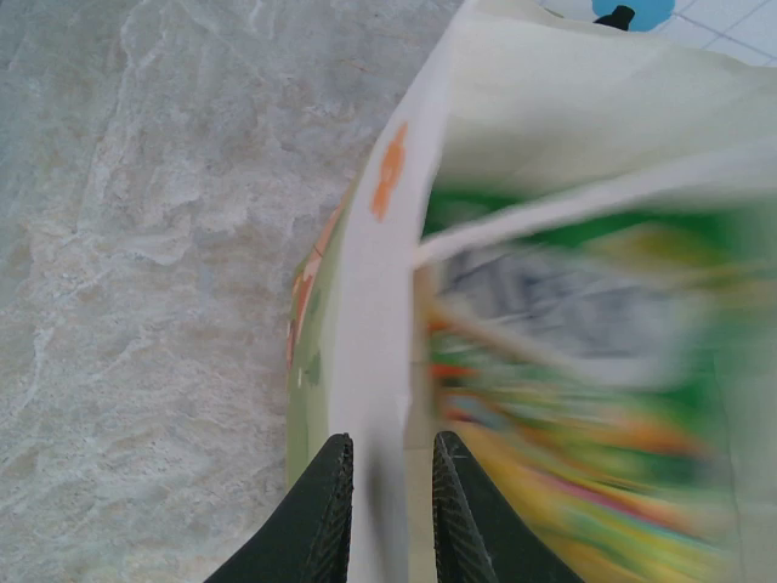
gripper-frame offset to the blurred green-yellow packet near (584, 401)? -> right by 7.5 centimetres, down by 4.9 centimetres, forward by 7.5 centimetres
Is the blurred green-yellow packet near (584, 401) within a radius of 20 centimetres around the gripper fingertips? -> yes
